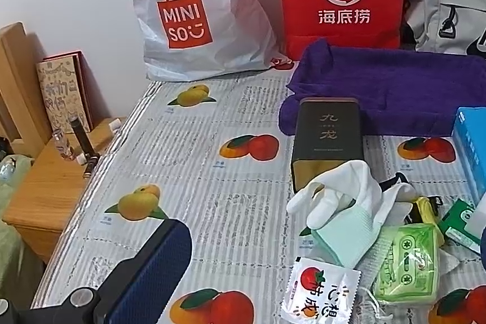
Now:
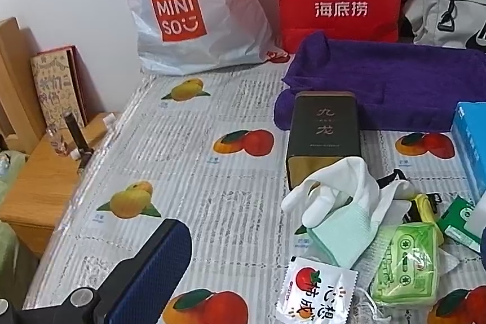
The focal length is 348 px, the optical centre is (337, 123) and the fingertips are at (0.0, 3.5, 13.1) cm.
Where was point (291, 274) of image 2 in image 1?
[296, 274]
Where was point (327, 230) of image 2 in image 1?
[331, 231]
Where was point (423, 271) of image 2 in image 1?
[423, 270]
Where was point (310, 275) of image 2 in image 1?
[314, 274]
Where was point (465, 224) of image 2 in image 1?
[465, 225]
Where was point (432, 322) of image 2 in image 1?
[433, 321]
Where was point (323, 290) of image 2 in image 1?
[327, 289]
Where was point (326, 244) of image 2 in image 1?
[330, 245]
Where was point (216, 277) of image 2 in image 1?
[222, 277]
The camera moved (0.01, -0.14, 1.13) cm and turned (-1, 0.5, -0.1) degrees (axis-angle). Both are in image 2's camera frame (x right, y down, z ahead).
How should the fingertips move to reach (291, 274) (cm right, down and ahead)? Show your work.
Match in image 1: (296, 274)
Lens distortion: too large to triangulate
Depth: about 28.8 cm
Right of the camera: about -4.1 cm
Down from the camera: about 13.4 cm
From the fingertips = (right, down, depth) - fingertips = (-4.1, 13.4, 28.8) - (0.0, 3.5, 13.1) = (-4.1, 9.9, 15.7) cm
Between the fingers? no
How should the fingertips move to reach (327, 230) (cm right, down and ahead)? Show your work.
Match in image 1: (331, 231)
Lens distortion: small
Without the rotation = (331, 231) rotated by (1, -0.5, 0.1) degrees = (328, 224)
Disparity in y = 224 - 230 = -6 px, too small to triangulate
Depth: about 32.5 cm
Right of the camera: about -0.9 cm
Down from the camera: about 10.3 cm
From the fingertips = (right, down, depth) - fingertips = (-0.9, 10.3, 32.5) - (0.0, 3.5, 13.1) = (-0.9, 6.8, 19.4) cm
Between the fingers? no
